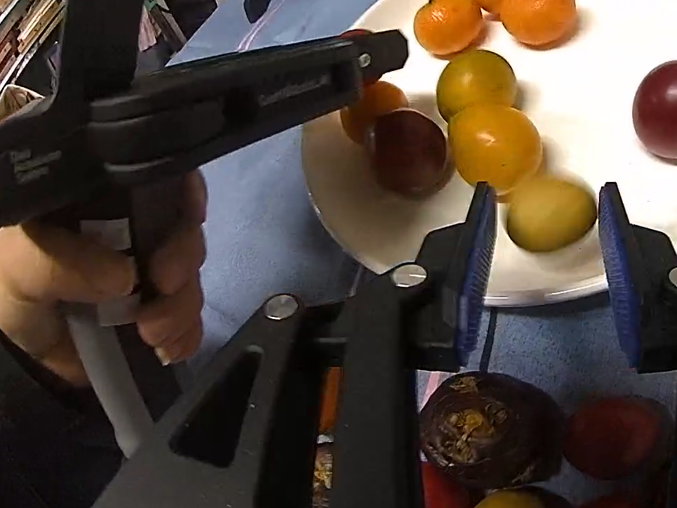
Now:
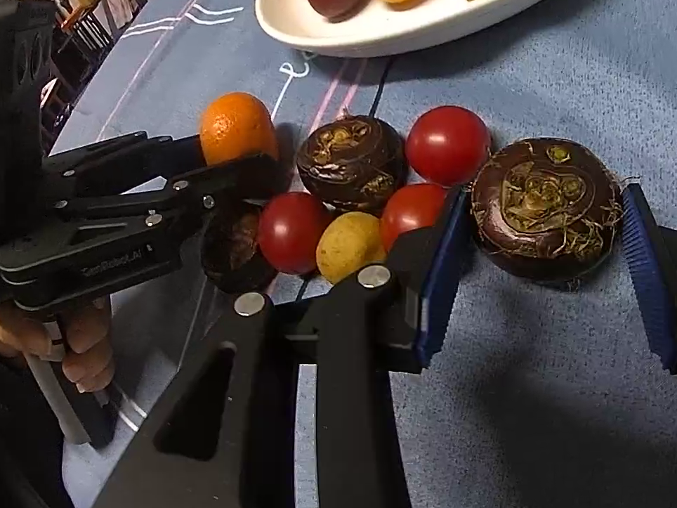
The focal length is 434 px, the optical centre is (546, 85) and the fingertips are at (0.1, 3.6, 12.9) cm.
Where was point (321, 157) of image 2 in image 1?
[458, 451]
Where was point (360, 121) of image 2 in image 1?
[494, 400]
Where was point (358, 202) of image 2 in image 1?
[507, 487]
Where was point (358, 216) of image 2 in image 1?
[510, 497]
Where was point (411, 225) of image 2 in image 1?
out of view
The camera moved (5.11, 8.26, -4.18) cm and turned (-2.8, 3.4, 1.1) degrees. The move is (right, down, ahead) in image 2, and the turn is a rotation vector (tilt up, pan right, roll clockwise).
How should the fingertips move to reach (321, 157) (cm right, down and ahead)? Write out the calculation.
Same point in image 1: (458, 451)
Lens distortion: too large to triangulate
Depth ≈ 14.3 cm
Right of the camera ≈ -8.3 cm
Down from the camera ≈ 2.7 cm
Offset = (right, down, depth) - fingertips = (-8.3, 2.7, 14.3) - (0.1, 3.6, 12.9) = (-8.4, -0.9, 1.4) cm
Between the fingers? no
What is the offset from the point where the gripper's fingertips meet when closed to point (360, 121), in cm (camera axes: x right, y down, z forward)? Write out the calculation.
Same point in image 1: (494, 400)
Lens distortion: too large to triangulate
Depth ≈ 15.9 cm
Right of the camera ≈ -7.3 cm
Down from the camera ≈ 1.4 cm
Offset = (right, down, depth) - fingertips = (-7.3, 1.4, 15.9) - (0.1, 3.6, 12.9) = (-7.4, -2.2, 3.0) cm
Between the fingers? no
